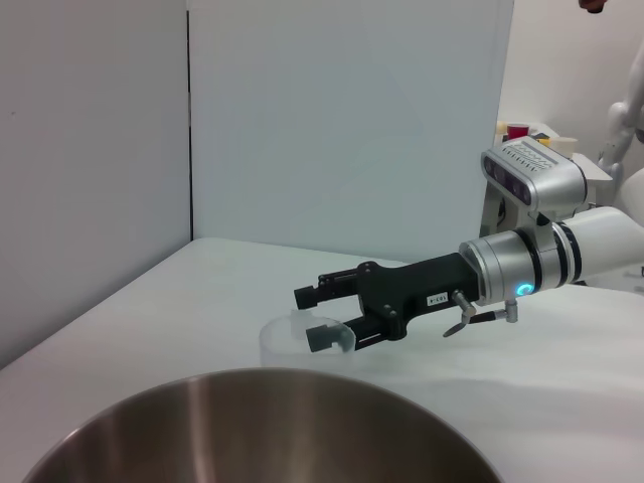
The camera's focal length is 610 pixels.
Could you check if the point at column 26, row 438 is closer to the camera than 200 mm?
no
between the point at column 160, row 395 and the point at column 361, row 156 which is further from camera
the point at column 361, row 156
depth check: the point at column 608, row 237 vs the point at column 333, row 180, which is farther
the point at column 333, row 180
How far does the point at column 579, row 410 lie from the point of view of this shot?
506 mm
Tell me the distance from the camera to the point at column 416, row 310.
489 mm
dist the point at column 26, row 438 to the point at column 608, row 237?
453 mm
